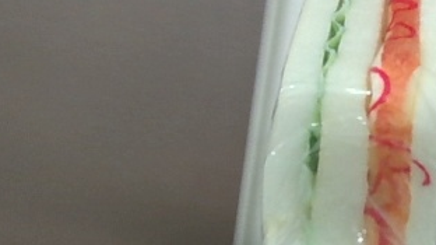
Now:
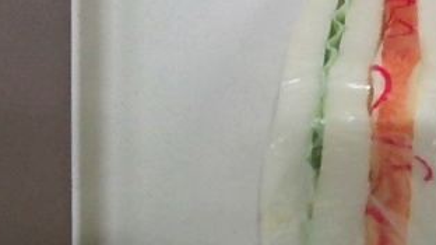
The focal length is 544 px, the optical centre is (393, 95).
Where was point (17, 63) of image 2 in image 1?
[213, 45]
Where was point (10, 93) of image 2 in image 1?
[205, 65]
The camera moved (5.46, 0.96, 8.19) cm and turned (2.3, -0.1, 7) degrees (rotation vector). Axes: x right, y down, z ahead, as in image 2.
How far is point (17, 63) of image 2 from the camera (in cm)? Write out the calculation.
Same point in image 1: (213, 45)
Lens distortion: small
Without the rotation = (213, 45) rotated by (-2.3, 0.1, -7) degrees = (211, 89)
Shift in x = 211 − 17 = 194 px
Pixels from centre = 211 − 393 = -182 px
Depth = (focal length × move right − pixels from centre × move ahead) / shift = (544 × 5.46 − (-182) × 8.19) / 194 = (2970.24 − (-1490.58)) / 194 = 4460.82 / 194 = 23.0 cm
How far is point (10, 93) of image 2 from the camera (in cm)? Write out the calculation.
Same point in image 1: (205, 65)
Lens distortion: small
Without the rotation = (205, 65) rotated by (-2.3, 0.1, -7) degrees = (205, 110)
Shift in x = 205 − 10 = 195 px
Pixels from centre = 205 − 393 = -188 px
Depth = (focal length × move right − pixels from centre × move ahead) / shift = (544 × 5.46 − (-188) × 8.19) / 195 = (2970.24 − (-1539.72)) / 195 = 4509.96 / 195 = 23.1 cm
